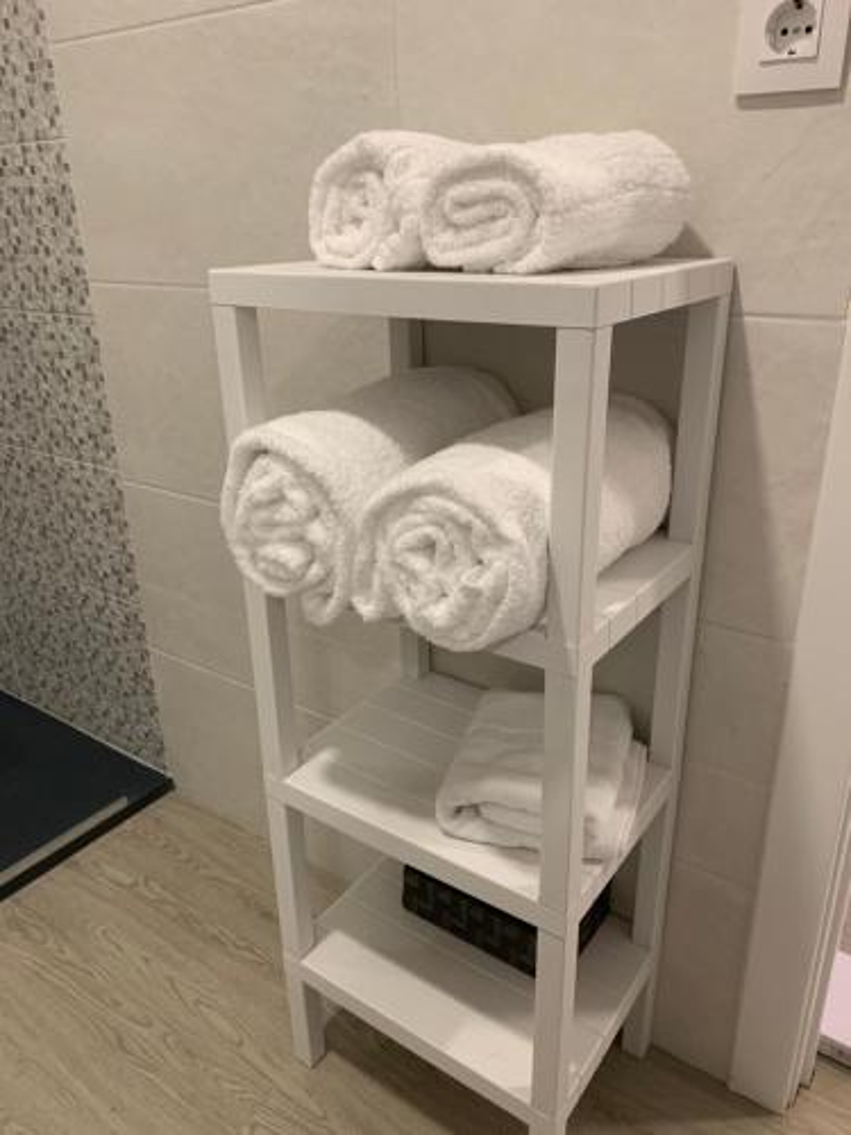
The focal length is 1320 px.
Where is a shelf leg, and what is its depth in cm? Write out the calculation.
Pixel: (566, 695)
Opposite edges: (545, 1131), (586, 334)
Apparent span = sqrt((586 - 545)^2 + (1131 - 334)^2) = 798 px
Real span: about 75.6 cm
Distance from the camera = focal length * real span / apparent span = 1320 * 75.6 / 798 = 125.1 cm
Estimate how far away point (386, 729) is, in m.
1.72
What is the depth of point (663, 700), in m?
1.59
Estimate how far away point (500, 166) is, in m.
1.20
